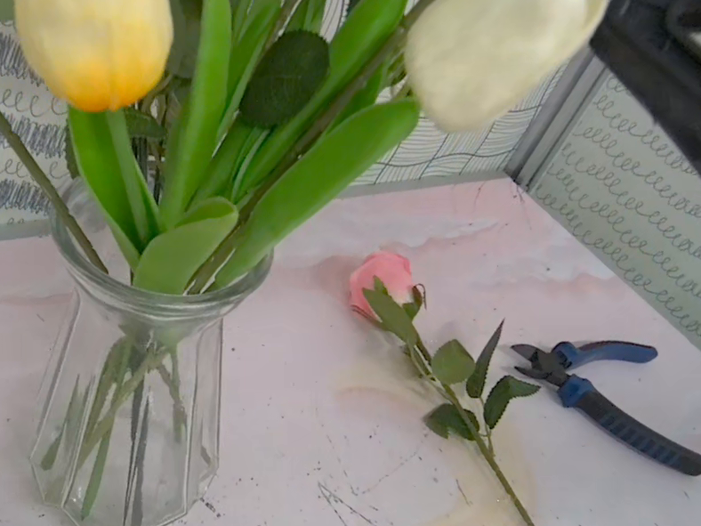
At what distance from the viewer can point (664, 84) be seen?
195mm

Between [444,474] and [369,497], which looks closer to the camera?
[369,497]

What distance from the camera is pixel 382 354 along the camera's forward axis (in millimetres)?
506

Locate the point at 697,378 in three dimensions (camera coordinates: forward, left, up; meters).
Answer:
(0.638, -0.298, -0.104)

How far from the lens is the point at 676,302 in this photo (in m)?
0.767

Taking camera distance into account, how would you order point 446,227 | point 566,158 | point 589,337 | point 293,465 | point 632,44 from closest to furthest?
point 632,44 → point 293,465 → point 589,337 → point 446,227 → point 566,158

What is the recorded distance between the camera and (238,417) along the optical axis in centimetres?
40.2

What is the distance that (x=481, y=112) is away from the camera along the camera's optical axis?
169mm

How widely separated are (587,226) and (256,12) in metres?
0.660

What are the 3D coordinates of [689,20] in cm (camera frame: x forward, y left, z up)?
(20.5, -8.7, 6.0)

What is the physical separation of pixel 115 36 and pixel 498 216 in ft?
2.130

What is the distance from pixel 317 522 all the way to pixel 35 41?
0.324 metres

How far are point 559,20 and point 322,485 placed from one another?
308mm

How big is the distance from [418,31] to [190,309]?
4.26 inches

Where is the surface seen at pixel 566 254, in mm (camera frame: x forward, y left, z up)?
(724, -213, 3)

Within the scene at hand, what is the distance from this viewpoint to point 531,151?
33.44 inches

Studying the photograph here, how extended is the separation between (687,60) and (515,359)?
392mm

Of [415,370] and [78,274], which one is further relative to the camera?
[415,370]

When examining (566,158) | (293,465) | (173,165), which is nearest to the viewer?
(173,165)

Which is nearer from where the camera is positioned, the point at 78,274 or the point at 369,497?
the point at 78,274

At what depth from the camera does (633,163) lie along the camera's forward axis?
78.9 cm

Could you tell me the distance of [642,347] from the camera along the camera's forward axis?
61.2 cm

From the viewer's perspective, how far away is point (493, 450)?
0.467 metres
